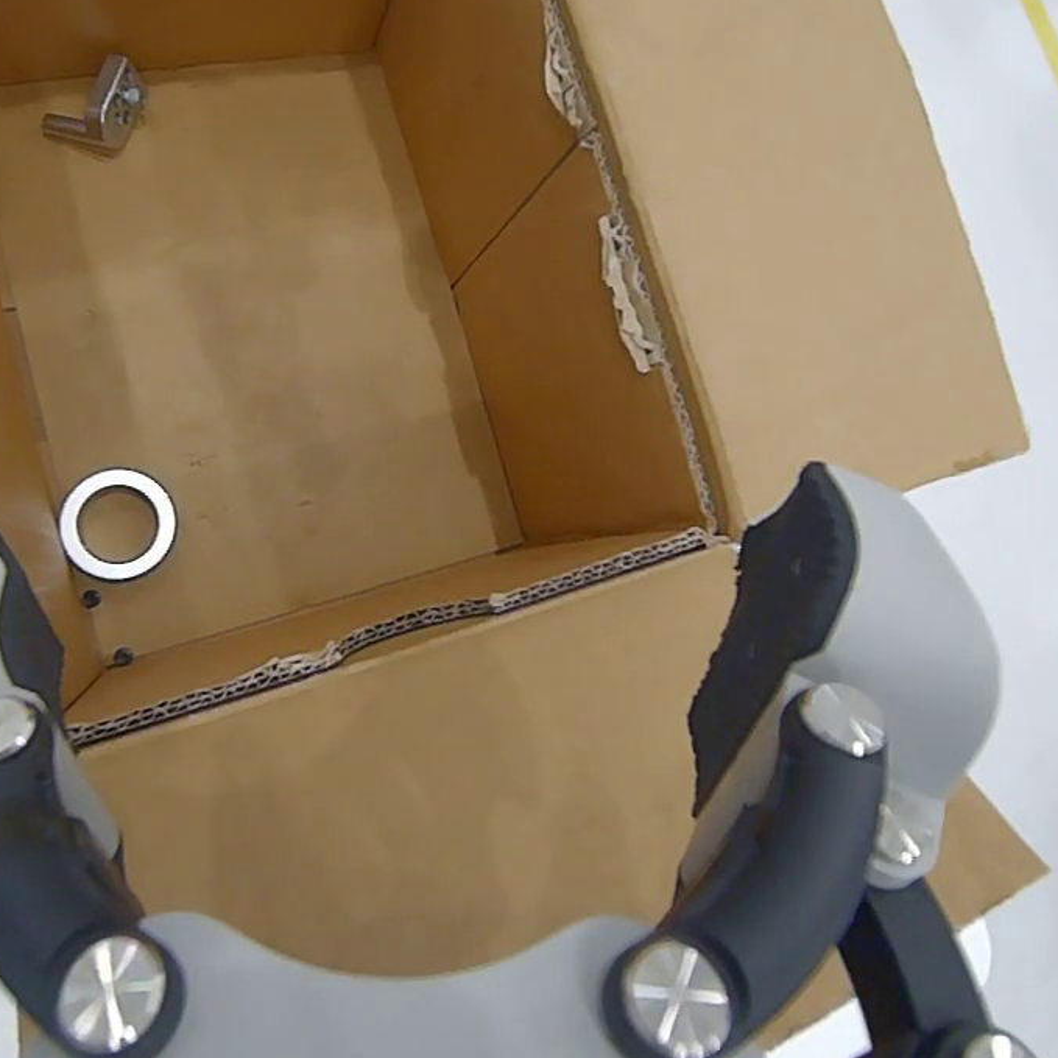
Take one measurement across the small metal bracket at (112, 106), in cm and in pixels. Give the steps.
True size ≈ 4.5 cm
Edge pixels: (70, 145), (140, 81)
Apparent size = √((140 − 70)² + (145 − 81)²) = 95 px
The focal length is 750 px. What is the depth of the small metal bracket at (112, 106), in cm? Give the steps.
Depth = focal length × true size ÷ apparent size = 750 × 4.5 ÷ 95 = 35.5 cm
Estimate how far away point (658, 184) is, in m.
0.254
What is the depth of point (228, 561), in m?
0.356
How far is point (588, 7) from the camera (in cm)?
25.7
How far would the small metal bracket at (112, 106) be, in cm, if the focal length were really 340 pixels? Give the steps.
Depth = focal length × true size ÷ apparent size = 340 × 4.5 ÷ 95 = 16.1 cm
